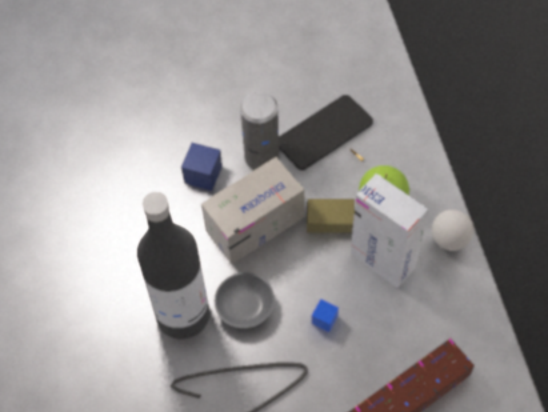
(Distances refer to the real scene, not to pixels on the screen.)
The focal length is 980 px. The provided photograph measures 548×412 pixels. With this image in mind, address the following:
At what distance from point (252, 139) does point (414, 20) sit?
4.503 ft

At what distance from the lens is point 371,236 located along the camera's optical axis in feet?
4.256

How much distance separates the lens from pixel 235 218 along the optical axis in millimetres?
1326

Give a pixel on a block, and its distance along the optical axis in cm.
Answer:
[330, 215], 138.4 cm

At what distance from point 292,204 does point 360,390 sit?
0.267 metres

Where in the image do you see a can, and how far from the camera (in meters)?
[259, 128], 1.354 meters

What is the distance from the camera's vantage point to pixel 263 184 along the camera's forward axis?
135.1 centimetres

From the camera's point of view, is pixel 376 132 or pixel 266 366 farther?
pixel 376 132

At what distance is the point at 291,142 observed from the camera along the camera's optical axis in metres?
1.471

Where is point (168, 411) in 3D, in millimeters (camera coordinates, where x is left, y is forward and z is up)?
(137, 1274, -267)

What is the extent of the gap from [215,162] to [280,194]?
0.412 feet

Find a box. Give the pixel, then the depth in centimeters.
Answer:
(387,230), 125.1 centimeters

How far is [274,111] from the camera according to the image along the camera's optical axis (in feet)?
4.419

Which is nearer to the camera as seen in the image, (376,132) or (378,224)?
(378,224)

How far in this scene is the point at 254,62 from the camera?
1560mm

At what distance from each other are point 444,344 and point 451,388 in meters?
0.057

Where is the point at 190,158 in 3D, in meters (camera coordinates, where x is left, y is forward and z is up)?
(0.122, 1.416, 0.070)

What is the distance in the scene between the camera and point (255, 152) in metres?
1.408

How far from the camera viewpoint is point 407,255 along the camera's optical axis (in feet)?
4.214

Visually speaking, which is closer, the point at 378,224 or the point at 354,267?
the point at 378,224
